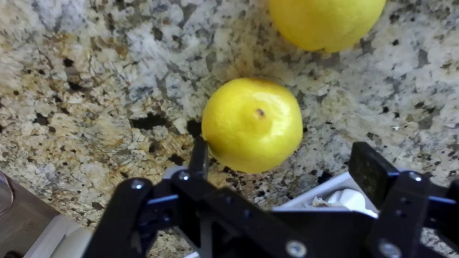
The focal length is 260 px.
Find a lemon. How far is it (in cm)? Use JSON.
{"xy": [252, 124], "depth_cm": 15.0}
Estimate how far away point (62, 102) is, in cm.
20.4
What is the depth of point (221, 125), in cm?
15.5
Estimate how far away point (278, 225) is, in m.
0.076
